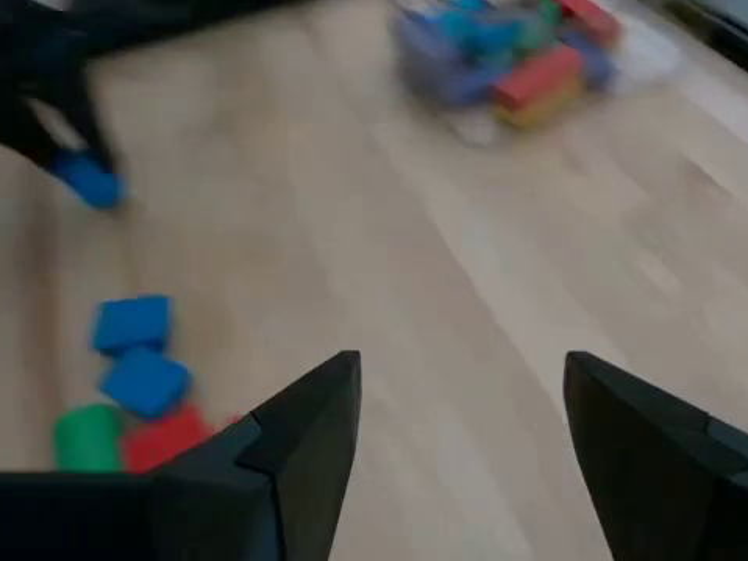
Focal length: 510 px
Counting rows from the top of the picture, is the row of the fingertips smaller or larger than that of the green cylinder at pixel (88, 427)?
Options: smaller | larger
smaller
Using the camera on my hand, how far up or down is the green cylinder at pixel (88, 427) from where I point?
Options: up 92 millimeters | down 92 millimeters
down 92 millimeters
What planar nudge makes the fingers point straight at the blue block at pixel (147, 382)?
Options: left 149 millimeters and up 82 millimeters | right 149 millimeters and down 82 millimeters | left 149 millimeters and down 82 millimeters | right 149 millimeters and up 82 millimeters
left 149 millimeters and down 82 millimeters
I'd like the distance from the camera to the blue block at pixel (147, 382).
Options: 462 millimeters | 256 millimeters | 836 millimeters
256 millimeters
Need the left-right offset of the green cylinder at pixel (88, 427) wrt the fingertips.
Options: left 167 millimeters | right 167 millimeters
left 167 millimeters
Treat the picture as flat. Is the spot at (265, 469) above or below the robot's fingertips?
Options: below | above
below
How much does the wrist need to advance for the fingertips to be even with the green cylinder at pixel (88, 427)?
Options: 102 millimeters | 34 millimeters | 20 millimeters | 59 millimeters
102 millimeters
